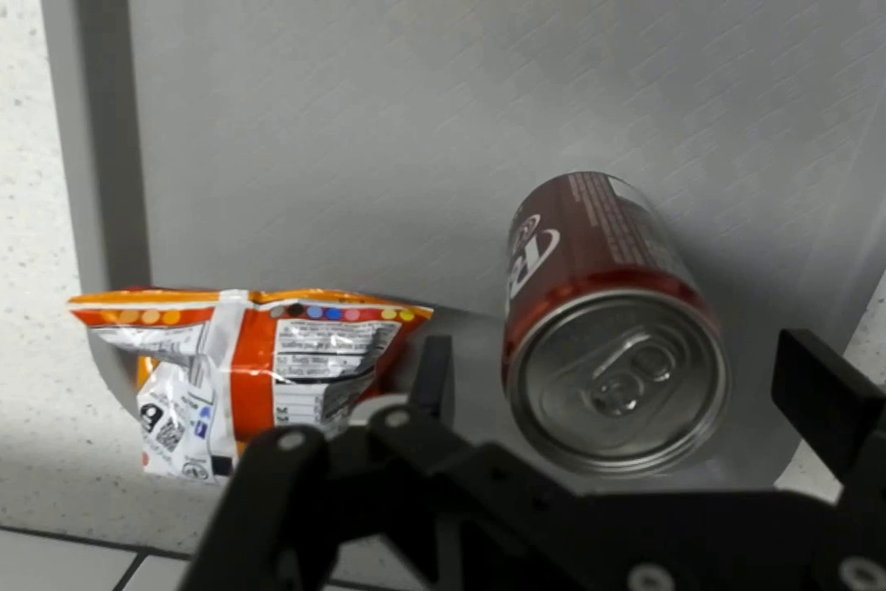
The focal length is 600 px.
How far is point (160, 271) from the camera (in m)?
0.252
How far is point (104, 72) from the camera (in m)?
0.211
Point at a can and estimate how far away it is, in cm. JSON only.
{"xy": [614, 372], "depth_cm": 14.3}
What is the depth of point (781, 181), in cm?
22.6
